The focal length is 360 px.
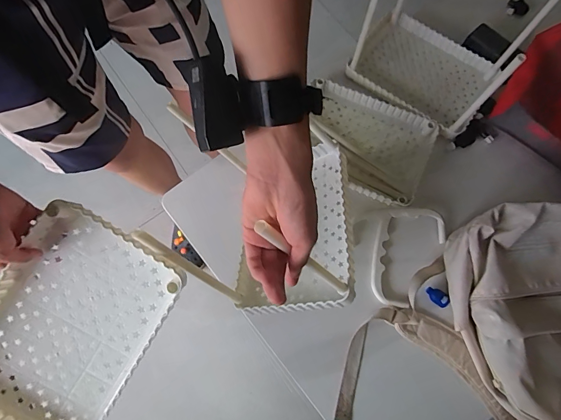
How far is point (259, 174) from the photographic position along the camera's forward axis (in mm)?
312

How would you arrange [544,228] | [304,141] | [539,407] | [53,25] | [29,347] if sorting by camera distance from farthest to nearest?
1. [544,228]
2. [539,407]
3. [29,347]
4. [53,25]
5. [304,141]

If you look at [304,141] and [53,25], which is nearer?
[304,141]

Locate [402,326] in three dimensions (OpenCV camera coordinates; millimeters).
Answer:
(223, 213, 661)

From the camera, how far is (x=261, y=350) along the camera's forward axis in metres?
1.069

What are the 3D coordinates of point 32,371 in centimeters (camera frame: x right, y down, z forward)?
(-32.7, 21.3, 47.7)

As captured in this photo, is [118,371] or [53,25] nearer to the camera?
[53,25]

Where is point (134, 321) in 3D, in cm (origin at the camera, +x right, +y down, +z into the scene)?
(-19.5, 14.8, 48.2)

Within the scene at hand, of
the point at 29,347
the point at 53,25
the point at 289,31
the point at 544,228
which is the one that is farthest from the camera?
the point at 544,228

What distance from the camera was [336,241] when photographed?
0.568m

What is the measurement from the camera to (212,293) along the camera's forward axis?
1.061 m

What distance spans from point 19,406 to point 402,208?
26.78 inches

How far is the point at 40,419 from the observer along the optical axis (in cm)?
48.7

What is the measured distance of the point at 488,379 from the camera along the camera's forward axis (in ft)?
2.066

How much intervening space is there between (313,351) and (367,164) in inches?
14.96

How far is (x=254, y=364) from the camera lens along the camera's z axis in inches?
41.92

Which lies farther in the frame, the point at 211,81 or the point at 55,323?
the point at 55,323

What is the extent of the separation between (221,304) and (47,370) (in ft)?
1.993

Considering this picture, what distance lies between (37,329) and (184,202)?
339 millimetres

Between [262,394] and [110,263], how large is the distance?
2.486 ft

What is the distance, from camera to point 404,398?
680 millimetres

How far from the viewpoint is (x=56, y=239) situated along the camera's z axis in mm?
480

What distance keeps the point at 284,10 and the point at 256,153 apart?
11.0cm
